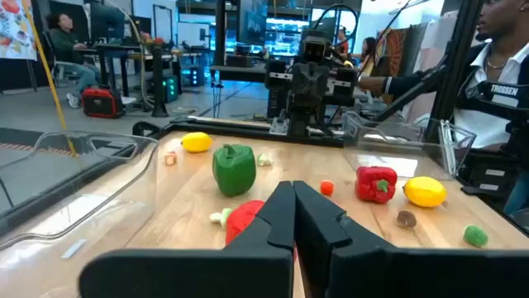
Seen from the wrist camera, if a straight sideways move brings the gripper against the red pepper at pixel [375, 177], which side of the red pepper at pixel [375, 177], right or left, stays untouched? right
Which side of the green pepper at pixel [234, 160], left or right in the camera view, faces away from the red pepper at pixel [375, 177]? left
